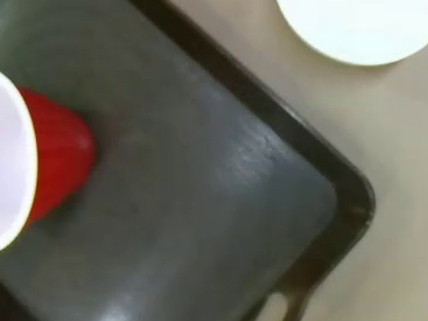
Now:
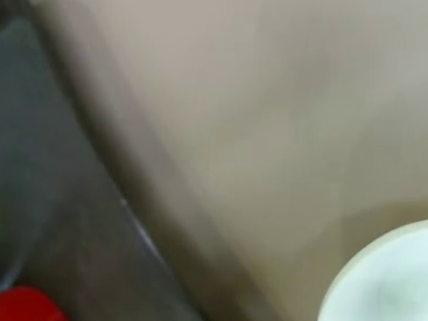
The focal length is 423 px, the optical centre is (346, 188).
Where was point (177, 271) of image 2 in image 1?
[172, 35]
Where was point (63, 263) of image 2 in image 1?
[81, 70]
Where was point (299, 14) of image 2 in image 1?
out of view
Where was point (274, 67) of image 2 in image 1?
out of view
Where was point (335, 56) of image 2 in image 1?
out of view
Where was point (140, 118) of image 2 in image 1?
out of view
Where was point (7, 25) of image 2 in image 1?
out of view
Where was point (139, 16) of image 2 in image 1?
out of view
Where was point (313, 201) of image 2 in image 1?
out of view
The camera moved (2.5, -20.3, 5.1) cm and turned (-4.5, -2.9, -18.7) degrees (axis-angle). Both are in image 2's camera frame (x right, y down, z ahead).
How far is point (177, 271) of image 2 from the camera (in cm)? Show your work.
In image 1: (172, 35)
Lens distortion: too large to triangulate
Depth by eye: about 21.1 cm
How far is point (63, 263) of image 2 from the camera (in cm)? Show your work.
In image 1: (81, 70)
Lens distortion: too large to triangulate
Depth by eye: about 20.4 cm
